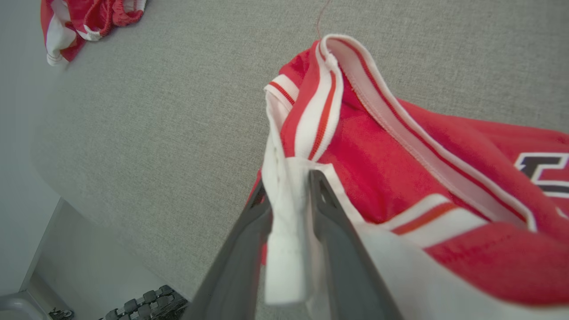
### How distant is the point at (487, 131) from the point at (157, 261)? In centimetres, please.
28.9 cm.

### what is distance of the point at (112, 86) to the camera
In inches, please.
11.0 in.

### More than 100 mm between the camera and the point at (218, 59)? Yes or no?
Yes.

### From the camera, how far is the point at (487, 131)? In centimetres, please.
12.2 cm.

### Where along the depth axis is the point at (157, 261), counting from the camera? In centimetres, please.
21.7 cm.

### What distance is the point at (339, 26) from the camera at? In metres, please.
0.189 m.

